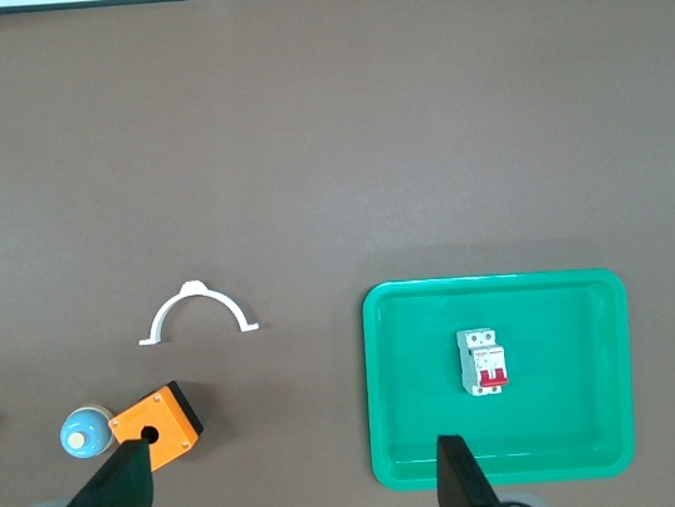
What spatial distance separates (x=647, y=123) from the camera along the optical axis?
2.120 ft

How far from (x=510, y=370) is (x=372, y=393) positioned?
0.186m

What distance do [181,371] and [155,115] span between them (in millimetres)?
334

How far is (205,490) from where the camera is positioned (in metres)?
0.618

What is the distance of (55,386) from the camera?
61.5 centimetres

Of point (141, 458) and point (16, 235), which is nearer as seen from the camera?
point (141, 458)

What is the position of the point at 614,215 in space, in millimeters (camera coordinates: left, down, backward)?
(-361, -49, -642)

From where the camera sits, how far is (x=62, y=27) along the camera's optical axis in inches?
24.71

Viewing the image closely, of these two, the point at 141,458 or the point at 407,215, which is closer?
the point at 141,458

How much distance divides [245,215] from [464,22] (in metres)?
0.380

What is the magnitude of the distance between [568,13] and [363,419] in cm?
59.4

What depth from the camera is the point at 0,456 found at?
0.611 metres

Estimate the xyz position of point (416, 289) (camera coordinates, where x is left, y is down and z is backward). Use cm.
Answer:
(-9.9, 4.6, -61.0)

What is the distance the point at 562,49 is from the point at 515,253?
10.76 inches

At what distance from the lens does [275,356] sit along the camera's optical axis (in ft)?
2.052

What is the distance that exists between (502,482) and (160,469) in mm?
439

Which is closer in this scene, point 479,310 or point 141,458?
point 141,458

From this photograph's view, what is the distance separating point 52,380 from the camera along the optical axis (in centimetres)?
61.5

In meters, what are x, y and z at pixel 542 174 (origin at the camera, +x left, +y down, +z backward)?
(-0.267, -0.103, -0.641)

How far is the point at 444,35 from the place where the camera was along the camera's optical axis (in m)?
0.642

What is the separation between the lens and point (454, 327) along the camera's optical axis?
63.3 centimetres
